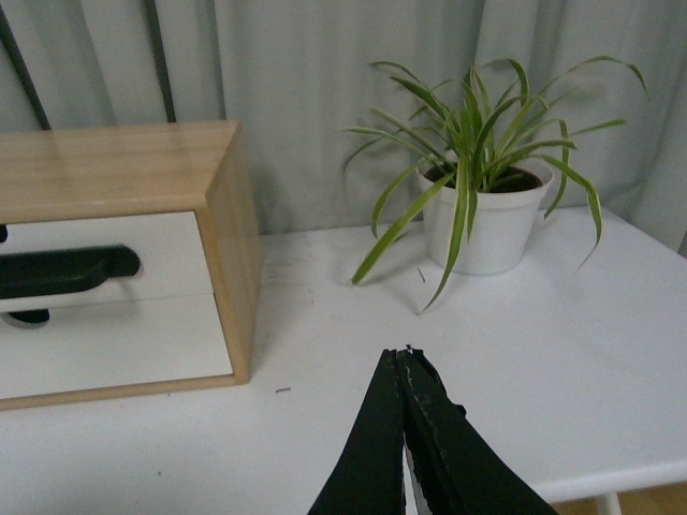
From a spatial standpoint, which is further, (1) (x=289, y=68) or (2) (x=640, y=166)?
(2) (x=640, y=166)

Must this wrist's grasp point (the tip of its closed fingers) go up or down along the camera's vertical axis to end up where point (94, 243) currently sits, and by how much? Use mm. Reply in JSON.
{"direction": "up", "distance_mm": 39}

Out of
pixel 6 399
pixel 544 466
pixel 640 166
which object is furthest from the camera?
pixel 640 166

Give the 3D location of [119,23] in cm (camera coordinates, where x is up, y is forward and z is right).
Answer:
(30.5, 53.8, -28.5)

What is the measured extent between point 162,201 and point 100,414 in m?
0.245

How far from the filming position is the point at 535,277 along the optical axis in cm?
62.6

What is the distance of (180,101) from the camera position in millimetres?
596

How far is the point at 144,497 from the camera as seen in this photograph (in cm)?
36.2

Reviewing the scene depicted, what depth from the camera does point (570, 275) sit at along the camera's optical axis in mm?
627

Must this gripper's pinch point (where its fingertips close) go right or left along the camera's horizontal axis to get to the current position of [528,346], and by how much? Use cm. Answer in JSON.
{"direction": "right", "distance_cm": 21.3}

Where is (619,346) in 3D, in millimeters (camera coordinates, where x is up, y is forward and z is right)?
(-99, 503, 328)

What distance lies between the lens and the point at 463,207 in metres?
0.530

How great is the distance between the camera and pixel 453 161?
0.630m

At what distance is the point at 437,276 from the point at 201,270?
0.369 m

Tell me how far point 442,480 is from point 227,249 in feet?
1.220

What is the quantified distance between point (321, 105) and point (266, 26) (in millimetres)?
128

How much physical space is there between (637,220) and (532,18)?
0.436 m

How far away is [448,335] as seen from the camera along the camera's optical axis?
0.529m

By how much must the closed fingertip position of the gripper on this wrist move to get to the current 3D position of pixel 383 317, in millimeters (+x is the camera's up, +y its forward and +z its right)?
(-49, 463, 44)

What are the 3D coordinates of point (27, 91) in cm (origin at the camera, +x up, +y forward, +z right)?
(23.5, 58.0, -43.4)

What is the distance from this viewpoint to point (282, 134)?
652 millimetres

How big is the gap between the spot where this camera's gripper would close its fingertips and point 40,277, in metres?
0.345

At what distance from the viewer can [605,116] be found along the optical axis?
0.684 metres

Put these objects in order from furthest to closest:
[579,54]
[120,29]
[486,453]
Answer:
[579,54]
[120,29]
[486,453]

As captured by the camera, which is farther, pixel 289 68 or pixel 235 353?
pixel 289 68

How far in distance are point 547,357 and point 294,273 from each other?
1.195ft
